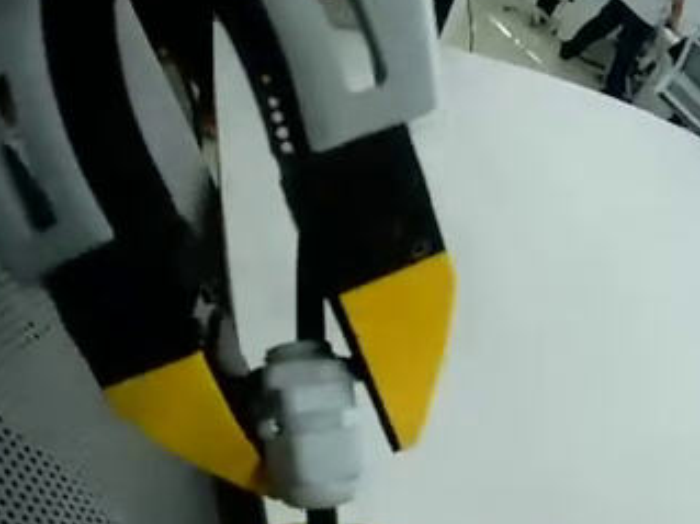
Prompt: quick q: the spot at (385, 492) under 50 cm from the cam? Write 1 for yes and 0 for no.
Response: 1

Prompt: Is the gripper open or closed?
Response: Partly open

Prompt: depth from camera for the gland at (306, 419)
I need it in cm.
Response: 7.2

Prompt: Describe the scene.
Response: A gripper with two black and grey fingers ending in yellow tips is positioned around a small grey-white cable gland on a black cable. A large white surface fills the right side, and a perforated surface is at the lower left. Someone in dark trousers is partly visible in the background at the top right.

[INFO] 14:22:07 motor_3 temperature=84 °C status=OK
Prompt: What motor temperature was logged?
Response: 84 °C

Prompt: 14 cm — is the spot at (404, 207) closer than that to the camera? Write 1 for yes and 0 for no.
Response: 1

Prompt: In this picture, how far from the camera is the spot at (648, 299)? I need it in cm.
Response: 36.8

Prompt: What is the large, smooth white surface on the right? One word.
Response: Table

